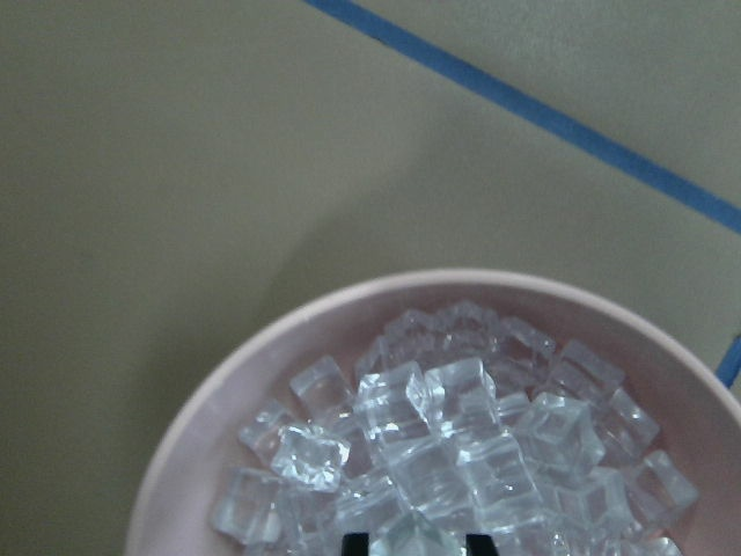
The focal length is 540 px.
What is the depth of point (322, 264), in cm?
24.9
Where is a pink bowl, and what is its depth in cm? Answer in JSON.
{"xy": [675, 387], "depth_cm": 16.8}
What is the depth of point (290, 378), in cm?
21.2
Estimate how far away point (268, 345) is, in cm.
15.7
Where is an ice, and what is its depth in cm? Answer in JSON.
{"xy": [313, 454], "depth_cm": 19.1}
